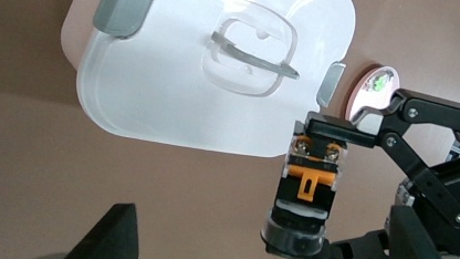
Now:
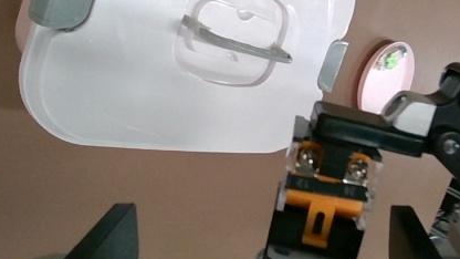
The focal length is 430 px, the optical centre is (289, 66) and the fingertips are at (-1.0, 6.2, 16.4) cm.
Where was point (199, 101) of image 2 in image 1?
[218, 106]
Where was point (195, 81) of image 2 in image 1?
[216, 88]
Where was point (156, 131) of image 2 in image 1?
[181, 129]
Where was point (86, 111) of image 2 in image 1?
[128, 107]
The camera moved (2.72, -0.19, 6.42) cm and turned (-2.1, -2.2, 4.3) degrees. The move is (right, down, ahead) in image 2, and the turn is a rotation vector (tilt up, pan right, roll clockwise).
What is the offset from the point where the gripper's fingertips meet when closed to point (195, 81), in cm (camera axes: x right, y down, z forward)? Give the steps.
In image 1: (216, 88)
Lens distortion: small
Corrected for the turn = (216, 88) rotated by (2.1, 2.2, -4.3) degrees = (234, 77)
Disparity in x = 234 - 195 = 39 px
Pixels from centre = 234 - 289 = -55 px
Depth = (focal length * move right - pixels from centre * move ahead) / disparity = (430 * 2.72 - (-55) * 6.42) / 39 = (1169.6 - (-353.1)) / 39 = 1522.7 / 39 = 39.0 cm
Right of the camera = (x - centre x) * depth / focal length = (195 - 289) * 39.0 / 430 = -8.5 cm
Down from the camera = (y - centre y) * depth / focal length = (81 - 66) * 39.0 / 430 = 1.4 cm
From the fingertips = (right, down, depth) - fingertips = (-8.5, 1.4, 39.0) - (-1.0, 6.2, 16.4) = (-7.5, -4.8, 22.6) cm
Would closing now pinch that exact spot? no
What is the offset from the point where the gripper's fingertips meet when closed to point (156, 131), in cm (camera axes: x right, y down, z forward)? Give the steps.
In image 1: (181, 129)
Lens distortion: small
Corrected for the turn = (181, 129) rotated by (2.1, 2.2, -4.3) degrees = (203, 120)
Disparity in x = 203 - 156 = 47 px
Pixels from centre = 203 - 289 = -86 px
Depth = (focal length * move right - pixels from centre * move ahead) / disparity = (430 * 2.72 - (-86) * 6.42) / 47 = (1169.6 - (-552.12)) / 47 = 1721.72 / 47 = 36.6 cm
Right of the camera = (x - centre x) * depth / focal length = (156 - 289) * 36.6 / 430 = -11.3 cm
Down from the camera = (y - centre y) * depth / focal length = (131 - 66) * 36.6 / 430 = 5.5 cm
From the fingertips = (right, down, depth) - fingertips = (-11.3, 5.5, 36.6) - (-1.0, 6.2, 16.4) = (-10.3, -0.7, 20.2) cm
Would closing now pinch that exact spot? no
